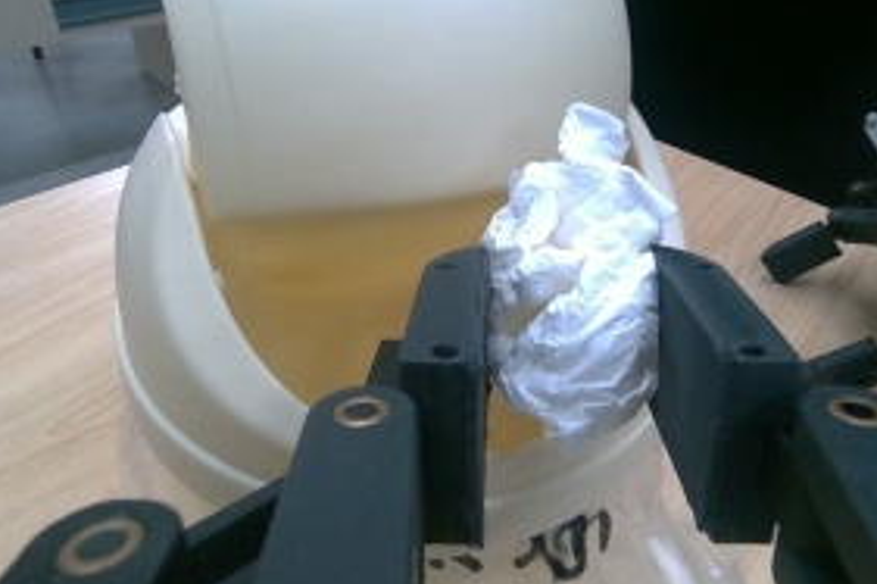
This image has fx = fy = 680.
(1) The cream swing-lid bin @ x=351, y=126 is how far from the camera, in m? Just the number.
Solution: 0.12
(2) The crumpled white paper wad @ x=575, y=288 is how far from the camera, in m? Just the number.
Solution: 0.09
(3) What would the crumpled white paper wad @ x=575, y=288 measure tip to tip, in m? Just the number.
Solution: 0.05
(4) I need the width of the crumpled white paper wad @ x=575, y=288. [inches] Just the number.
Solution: 1
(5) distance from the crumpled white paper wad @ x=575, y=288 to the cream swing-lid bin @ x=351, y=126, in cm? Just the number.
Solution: 5
